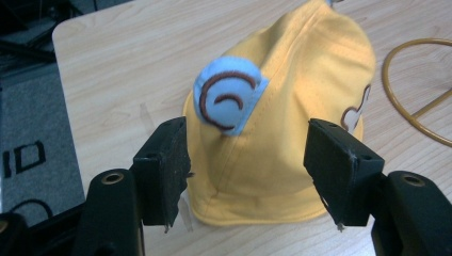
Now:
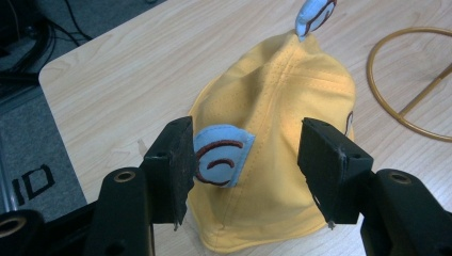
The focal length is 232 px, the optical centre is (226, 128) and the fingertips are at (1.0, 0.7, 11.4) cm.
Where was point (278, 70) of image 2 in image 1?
[302, 20]
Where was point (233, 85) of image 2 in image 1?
[251, 41]
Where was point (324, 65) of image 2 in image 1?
[347, 30]
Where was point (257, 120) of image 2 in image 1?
[273, 65]
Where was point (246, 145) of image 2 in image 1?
[259, 88]
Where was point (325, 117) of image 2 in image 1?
[341, 85]
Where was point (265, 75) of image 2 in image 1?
[287, 20]
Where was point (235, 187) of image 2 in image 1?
[239, 136]
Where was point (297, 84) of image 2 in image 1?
[317, 45]
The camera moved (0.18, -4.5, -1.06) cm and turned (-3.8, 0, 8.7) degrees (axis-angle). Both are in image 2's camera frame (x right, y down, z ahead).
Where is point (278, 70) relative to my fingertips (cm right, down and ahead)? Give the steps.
Match in image 1: (302, 20)
Lens distortion: small
Without the rotation = (302, 20) rotated by (3.8, 0, -8.7) degrees = (286, -10)
Shift in y = -10 - 70 = -80 px
Pixels from centre = -10 - 128 = -138 px
Depth = (focal length * move down - pixels from centre * move ahead) / shift = (232 * (-4.5) - (-138) * (-1.06)) / (-80) = (-1044 - 146.28) / (-80) = -1190.28 / (-80) = 14.9 cm
Right of the camera = (x - centre x) * depth / focal length = (278 - 226) * 14.9 / 232 = 3.3 cm
Down from the camera = (y - centre y) * depth / focal length = (70 - 128) * 14.9 / 232 = -3.7 cm
Offset = (right, down, depth) - fingertips = (3.3, -3.7, 14.9) - (1.0, 0.7, 11.4) = (2.3, -4.4, 3.5) cm
Would closing now pinch that exact spot? no
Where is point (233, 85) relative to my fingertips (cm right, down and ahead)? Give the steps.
Match in image 1: (251, 41)
Lens distortion: small
Without the rotation = (251, 41) rotated by (3.8, 0, -8.7) degrees = (237, 20)
Shift in y = 20 - 85 = -65 px
Pixels from centre = 20 - 128 = -108 px
Depth = (focal length * move down - pixels from centre * move ahead) / shift = (232 * (-4.5) - (-108) * (-1.06)) / (-65) = (-1044 - 114.48) / (-65) = -1158.48 / (-65) = 17.8 cm
Right of the camera = (x - centre x) * depth / focal length = (233 - 226) * 17.8 / 232 = 0.5 cm
Down from the camera = (y - centre y) * depth / focal length = (85 - 128) * 17.8 / 232 = -3.3 cm
Offset = (right, down, depth) - fingertips = (0.5, -3.3, 17.8) - (1.0, 0.7, 11.4) = (-0.5, -4.0, 6.4) cm
Would closing now pinch that exact spot? no
